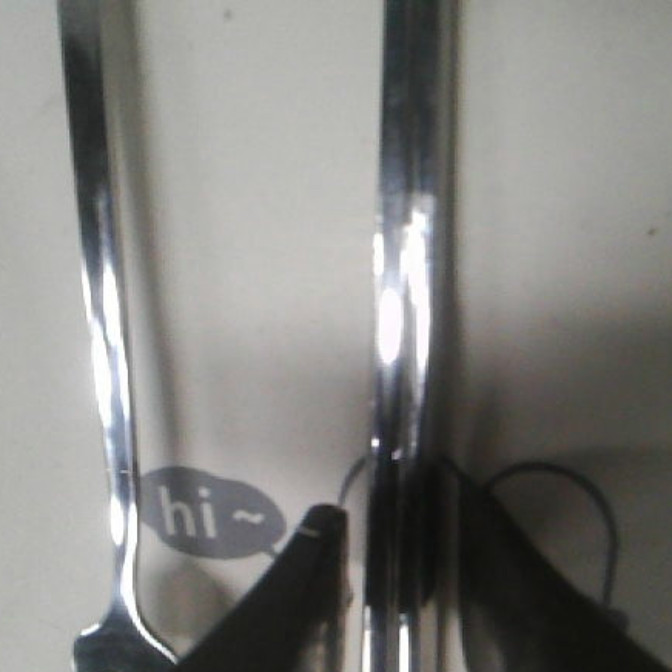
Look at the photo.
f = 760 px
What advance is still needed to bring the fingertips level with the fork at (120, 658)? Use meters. about 0.012 m
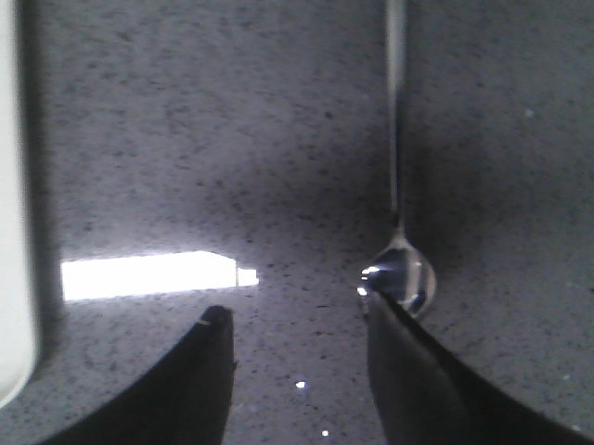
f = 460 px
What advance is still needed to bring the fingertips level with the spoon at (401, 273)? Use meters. about 0.097 m
